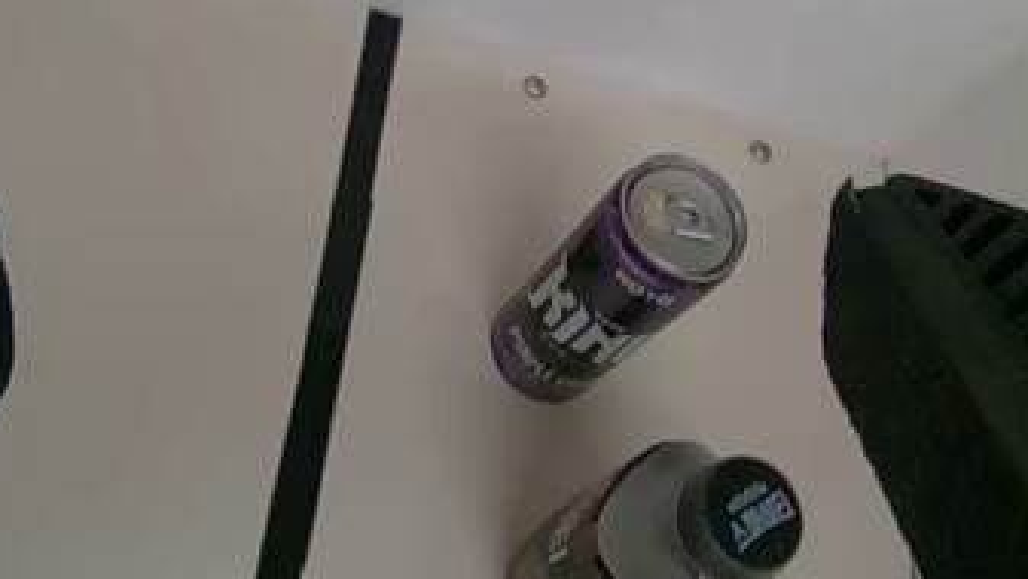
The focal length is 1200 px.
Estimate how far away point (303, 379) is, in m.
0.54
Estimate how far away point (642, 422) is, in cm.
59.1
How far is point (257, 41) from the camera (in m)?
0.62
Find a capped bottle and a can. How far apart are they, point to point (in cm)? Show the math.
Capped bottle: pixel (632, 568), depth ≈ 42.2 cm
Can: pixel (599, 297), depth ≈ 48.5 cm
Gap across the image ≈ 8.8 cm
Depth gap = 48.5 - 42.2 = 6.3 cm
Total distance = √(gap across the image² + depth gap²) = √(8.8² + 6.3²) = 10.8 cm
